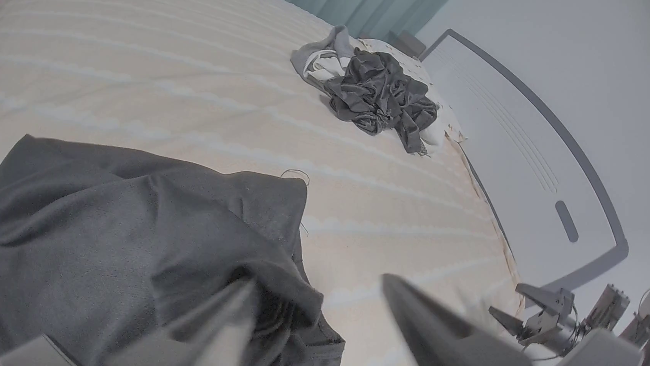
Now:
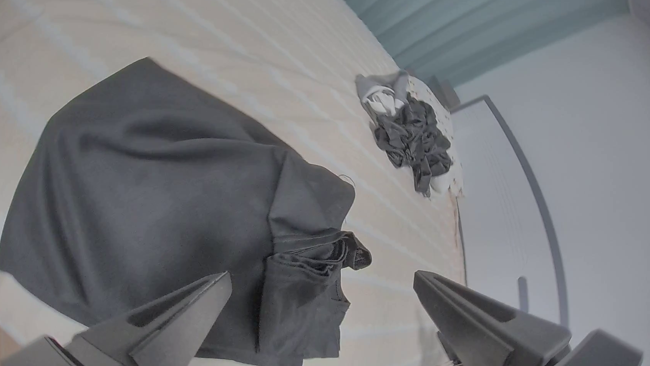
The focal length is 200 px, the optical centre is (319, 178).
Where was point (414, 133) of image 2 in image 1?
[377, 88]
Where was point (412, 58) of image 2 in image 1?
[360, 24]
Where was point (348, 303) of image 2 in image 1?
[342, 343]
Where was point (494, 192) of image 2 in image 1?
[496, 123]
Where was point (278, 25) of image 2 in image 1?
[173, 36]
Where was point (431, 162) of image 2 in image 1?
[414, 114]
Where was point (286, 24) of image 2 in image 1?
[184, 32]
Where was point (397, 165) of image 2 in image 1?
[373, 132]
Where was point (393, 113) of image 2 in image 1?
[341, 74]
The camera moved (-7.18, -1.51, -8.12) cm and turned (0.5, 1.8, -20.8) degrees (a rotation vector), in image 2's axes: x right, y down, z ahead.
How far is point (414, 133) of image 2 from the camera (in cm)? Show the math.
Same point in image 1: (377, 88)
Lens distortion: too large to triangulate
Depth by eye ~ 44.9 cm
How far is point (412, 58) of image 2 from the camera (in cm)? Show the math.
Same point in image 1: (360, 24)
Lens distortion: too large to triangulate
Depth by eye ~ 134.2 cm
